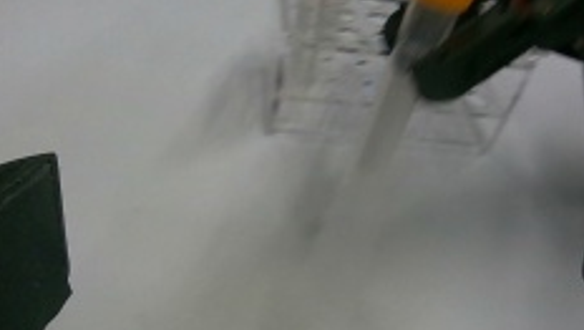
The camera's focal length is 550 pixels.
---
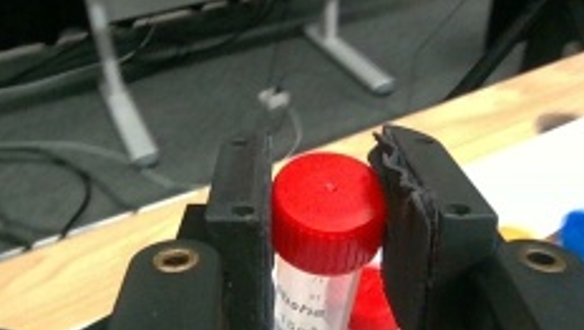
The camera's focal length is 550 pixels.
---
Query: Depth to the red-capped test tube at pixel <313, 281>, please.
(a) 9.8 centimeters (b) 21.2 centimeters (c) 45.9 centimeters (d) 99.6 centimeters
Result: (a)
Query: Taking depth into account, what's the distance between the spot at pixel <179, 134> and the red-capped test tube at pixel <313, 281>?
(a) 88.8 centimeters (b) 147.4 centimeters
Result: (b)
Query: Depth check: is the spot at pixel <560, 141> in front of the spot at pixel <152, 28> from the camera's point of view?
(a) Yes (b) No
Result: (a)
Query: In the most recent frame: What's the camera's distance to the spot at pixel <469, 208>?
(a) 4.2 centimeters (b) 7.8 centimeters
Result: (b)
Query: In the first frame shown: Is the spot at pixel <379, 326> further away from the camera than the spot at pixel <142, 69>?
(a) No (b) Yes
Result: (a)
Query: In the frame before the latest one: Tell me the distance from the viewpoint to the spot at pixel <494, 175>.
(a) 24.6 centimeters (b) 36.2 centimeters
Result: (b)
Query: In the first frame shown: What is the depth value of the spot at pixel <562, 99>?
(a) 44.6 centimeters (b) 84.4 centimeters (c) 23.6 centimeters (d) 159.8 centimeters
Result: (a)
